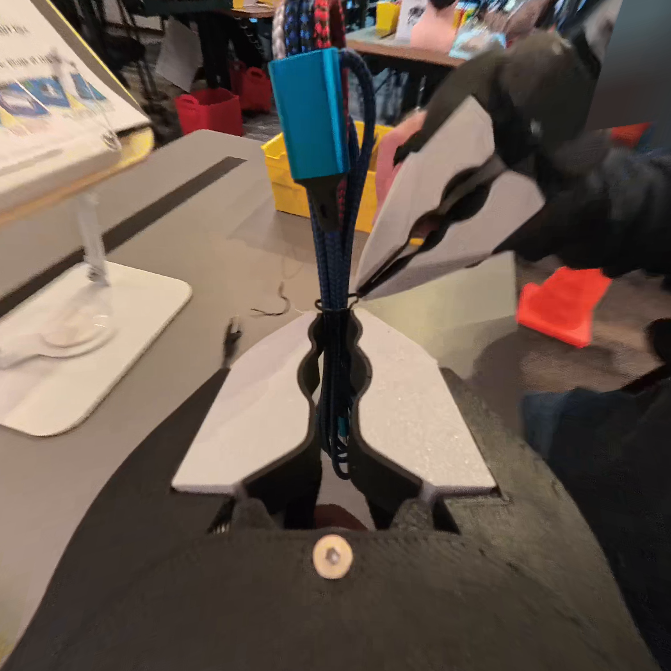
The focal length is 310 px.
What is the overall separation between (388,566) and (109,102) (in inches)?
16.34

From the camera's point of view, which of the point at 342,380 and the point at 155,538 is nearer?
the point at 155,538

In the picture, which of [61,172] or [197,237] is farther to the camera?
[197,237]

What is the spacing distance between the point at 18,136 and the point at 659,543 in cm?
54.7

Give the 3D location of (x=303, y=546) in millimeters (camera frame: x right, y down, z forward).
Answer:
(-5, 34, 50)

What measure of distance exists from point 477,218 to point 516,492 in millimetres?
123

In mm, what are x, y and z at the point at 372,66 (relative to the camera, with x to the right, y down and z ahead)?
(177, -1295, 1544)

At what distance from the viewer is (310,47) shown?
7.2 cm

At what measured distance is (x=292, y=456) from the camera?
6.8cm

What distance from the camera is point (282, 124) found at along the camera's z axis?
0.077 metres

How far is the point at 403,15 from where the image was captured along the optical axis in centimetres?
151.4

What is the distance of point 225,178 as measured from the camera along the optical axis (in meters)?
0.637

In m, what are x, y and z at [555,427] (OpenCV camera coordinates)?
(0.247, 0.105, 0.353)

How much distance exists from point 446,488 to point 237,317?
353 mm

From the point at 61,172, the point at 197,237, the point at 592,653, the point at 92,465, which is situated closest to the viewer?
the point at 592,653

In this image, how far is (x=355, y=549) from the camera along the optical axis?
49mm

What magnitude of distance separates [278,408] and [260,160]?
0.760 m

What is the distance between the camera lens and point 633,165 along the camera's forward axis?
0.866 ft

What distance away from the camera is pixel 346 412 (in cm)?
14.9

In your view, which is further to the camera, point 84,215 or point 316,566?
point 84,215

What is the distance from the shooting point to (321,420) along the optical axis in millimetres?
152

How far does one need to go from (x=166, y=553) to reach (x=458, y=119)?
18.2cm

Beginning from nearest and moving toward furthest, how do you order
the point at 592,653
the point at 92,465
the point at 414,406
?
1. the point at 592,653
2. the point at 414,406
3. the point at 92,465
